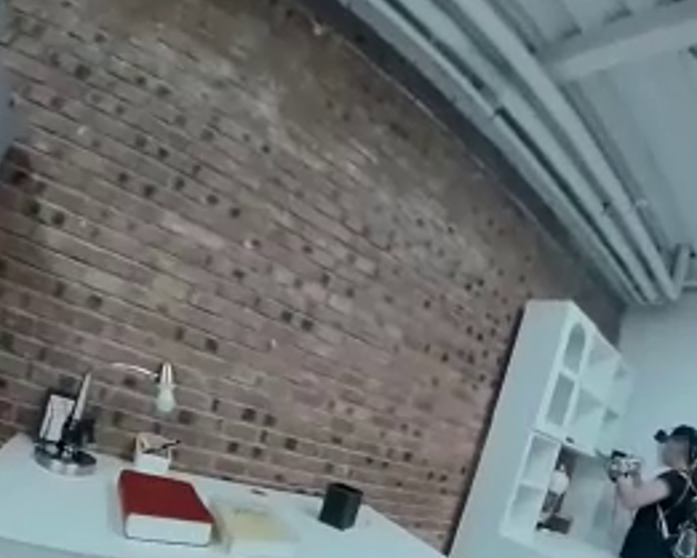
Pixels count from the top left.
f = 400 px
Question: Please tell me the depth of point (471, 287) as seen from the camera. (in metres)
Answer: 1.83m

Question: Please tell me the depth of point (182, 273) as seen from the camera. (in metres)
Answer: 1.25m

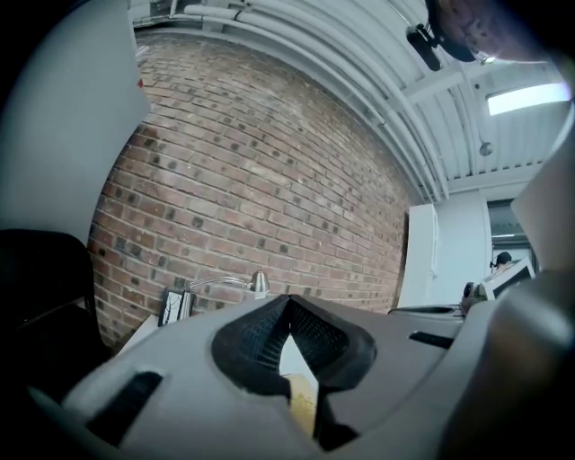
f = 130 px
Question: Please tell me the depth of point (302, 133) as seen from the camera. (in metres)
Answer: 0.66m

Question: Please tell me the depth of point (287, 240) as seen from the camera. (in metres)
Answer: 0.59m

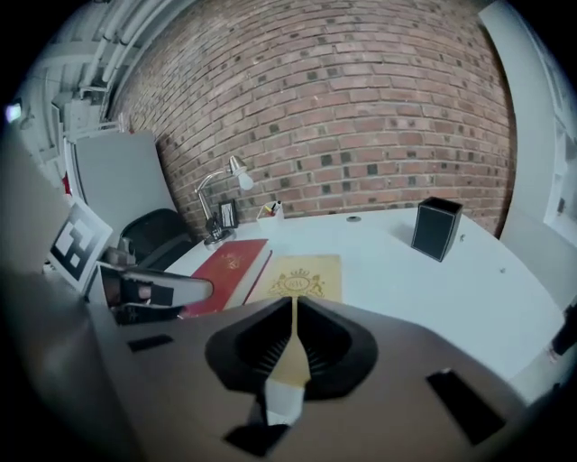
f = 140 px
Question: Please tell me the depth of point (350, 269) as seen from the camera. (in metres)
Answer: 0.28m

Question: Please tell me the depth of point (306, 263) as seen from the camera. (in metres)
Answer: 0.26m

